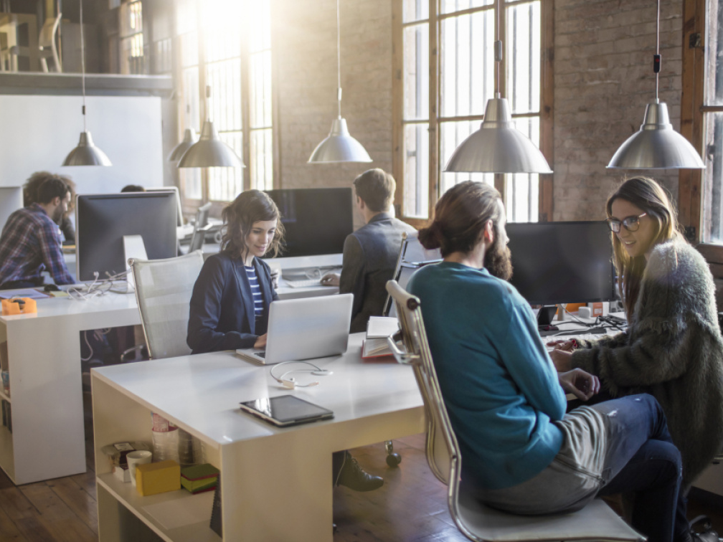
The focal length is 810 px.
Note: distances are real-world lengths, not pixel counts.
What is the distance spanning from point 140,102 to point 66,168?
1125 millimetres

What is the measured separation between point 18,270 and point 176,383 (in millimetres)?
2608

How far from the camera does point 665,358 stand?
94.4 inches

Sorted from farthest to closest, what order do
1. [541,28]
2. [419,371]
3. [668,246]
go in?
[541,28], [668,246], [419,371]

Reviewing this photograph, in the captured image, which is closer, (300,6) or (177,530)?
(177,530)

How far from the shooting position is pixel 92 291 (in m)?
4.14

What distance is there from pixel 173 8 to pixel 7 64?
78.3 inches

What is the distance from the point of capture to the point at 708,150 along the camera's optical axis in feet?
12.3

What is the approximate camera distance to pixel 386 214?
4.07m

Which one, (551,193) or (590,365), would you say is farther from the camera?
(551,193)

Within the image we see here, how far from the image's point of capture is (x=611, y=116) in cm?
412

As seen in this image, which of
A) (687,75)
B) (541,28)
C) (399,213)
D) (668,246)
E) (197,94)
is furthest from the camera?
(197,94)

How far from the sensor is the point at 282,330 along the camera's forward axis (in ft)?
8.32

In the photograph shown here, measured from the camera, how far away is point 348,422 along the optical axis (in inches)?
81.0

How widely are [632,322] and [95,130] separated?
6723mm

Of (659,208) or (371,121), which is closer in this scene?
(659,208)

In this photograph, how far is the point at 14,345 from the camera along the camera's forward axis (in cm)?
353

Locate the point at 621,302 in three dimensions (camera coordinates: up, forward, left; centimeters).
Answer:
(-14, 351, -113)

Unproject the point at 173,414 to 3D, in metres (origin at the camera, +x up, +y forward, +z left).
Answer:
(-0.38, 2.12, 0.49)

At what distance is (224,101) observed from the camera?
8.77 m

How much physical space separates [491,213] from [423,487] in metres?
1.77

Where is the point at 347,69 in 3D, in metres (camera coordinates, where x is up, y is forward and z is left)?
(1.56, 6.24, 0.11)

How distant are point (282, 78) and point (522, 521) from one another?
5746 millimetres
